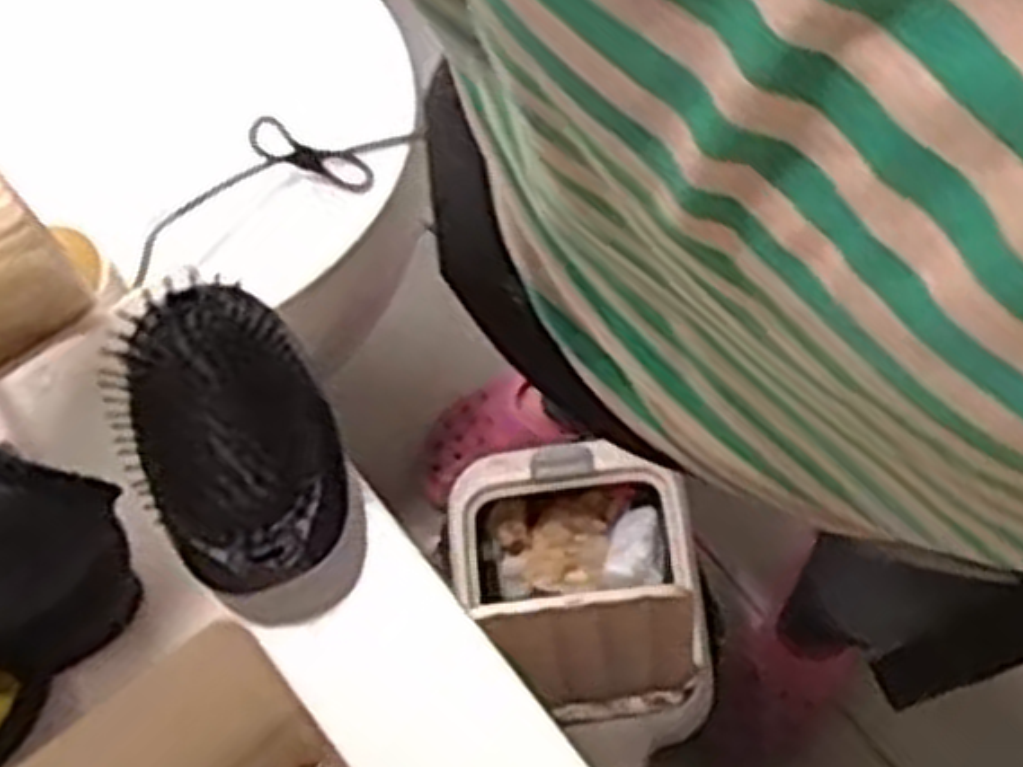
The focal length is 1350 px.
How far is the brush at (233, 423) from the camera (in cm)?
45.9
